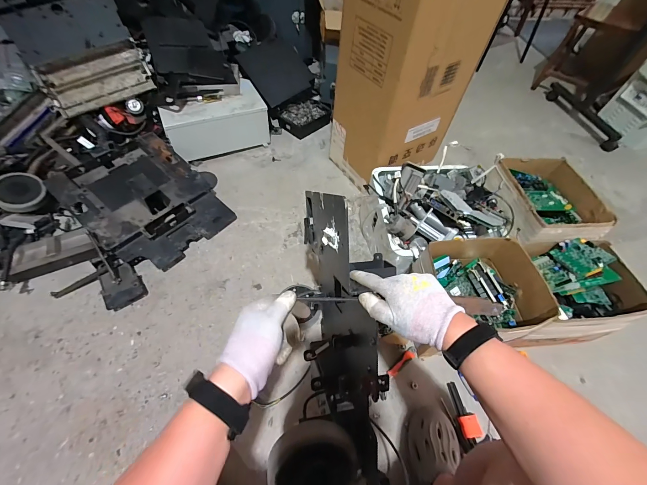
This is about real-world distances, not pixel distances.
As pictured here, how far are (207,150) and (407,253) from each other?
946mm

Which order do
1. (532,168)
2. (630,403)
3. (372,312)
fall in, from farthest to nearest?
(532,168) > (630,403) > (372,312)

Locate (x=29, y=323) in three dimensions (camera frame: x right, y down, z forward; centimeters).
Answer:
(-92.0, 25.3, 90.8)

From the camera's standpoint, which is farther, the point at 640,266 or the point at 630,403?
the point at 640,266

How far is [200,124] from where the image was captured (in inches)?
47.65

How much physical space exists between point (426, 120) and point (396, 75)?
0.862 feet

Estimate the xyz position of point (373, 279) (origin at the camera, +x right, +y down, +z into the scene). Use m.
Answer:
(0.072, 0.054, 0.418)

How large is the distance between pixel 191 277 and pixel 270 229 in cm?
33.4

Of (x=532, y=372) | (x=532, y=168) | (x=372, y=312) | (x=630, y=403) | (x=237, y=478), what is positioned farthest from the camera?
(x=532, y=168)

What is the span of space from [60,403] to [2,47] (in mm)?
1478

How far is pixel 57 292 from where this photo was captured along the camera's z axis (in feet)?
3.110

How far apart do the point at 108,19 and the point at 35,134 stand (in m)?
0.558

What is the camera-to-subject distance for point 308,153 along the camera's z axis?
1.399m

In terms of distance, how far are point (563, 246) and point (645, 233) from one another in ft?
2.538

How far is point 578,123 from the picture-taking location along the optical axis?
5.098 ft

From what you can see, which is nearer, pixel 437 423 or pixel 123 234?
pixel 437 423

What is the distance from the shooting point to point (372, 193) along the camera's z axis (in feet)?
3.567

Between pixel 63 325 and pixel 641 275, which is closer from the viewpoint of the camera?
pixel 63 325

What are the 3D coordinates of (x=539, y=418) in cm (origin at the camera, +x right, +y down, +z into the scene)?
(21.3, 17.3, 28.5)

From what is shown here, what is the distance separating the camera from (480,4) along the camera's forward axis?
783mm

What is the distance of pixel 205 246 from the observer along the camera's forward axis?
3.598 ft

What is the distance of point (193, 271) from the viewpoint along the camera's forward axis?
1040mm

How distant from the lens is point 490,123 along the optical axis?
1.586 metres
